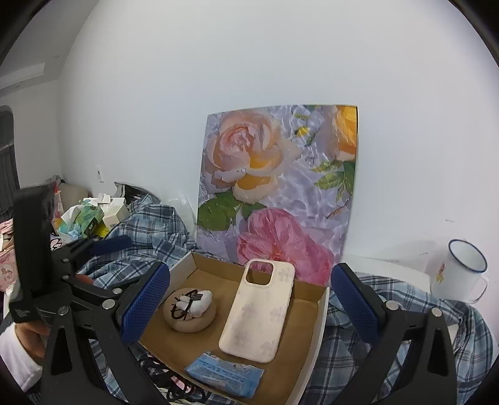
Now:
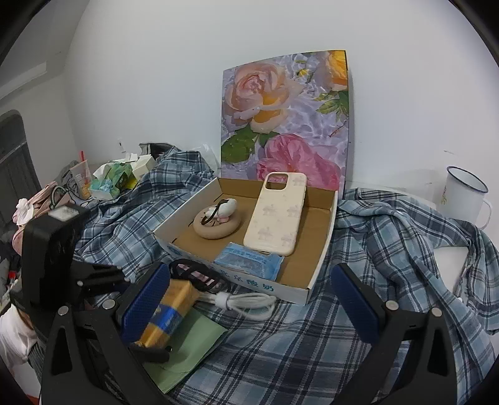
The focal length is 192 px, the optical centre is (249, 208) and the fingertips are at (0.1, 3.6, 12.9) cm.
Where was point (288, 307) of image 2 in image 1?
out of view
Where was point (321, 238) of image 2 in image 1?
[305, 344]
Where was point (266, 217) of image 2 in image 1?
[245, 319]
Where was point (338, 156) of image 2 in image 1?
[334, 242]
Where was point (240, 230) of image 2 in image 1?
[215, 327]
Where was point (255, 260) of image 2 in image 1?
[232, 379]
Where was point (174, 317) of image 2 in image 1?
out of view
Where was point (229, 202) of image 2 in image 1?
[203, 298]
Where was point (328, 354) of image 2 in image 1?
out of view
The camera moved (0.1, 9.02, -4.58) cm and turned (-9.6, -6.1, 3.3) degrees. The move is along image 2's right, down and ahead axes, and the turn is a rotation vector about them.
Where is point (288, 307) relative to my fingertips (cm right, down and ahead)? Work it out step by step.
Same point in image 1: out of view, so can't triangulate
Estimated depth ≈ 18.5 cm
Right of the camera ≈ 4.3 cm
Down from the camera ≈ 10.8 cm
Offset = (right, down, depth) - fingertips = (4.3, 10.8, 18.5) - (0.1, 3.6, 12.9) = (4.2, 7.2, 5.6) cm
Between the fingers? no
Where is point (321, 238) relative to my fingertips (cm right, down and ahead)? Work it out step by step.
Same point in image 1: (305, 344)
Lens distortion: too large to triangulate
Estimated depth ≈ 26.1 cm
Right of the camera ≈ 10.4 cm
Down from the camera ≈ 4.4 cm
Offset = (right, down, depth) - fingertips = (10.4, 4.4, 26.1) - (0.1, 3.6, 12.9) = (10.3, 0.8, 13.2) cm
Between the fingers? no
